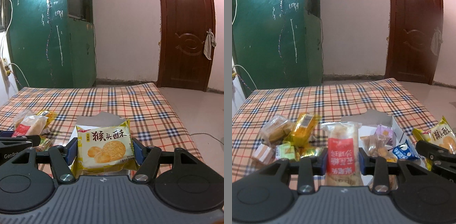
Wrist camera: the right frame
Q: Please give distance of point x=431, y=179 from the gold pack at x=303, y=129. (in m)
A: 0.283 metres
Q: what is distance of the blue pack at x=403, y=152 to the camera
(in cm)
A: 26.2 centimetres
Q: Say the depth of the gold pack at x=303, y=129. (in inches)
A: 11.7 inches
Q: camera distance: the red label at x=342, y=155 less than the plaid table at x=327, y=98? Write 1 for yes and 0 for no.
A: 1
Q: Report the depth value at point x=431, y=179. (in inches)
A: 2.2 inches
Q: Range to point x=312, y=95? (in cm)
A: 55.3 centimetres
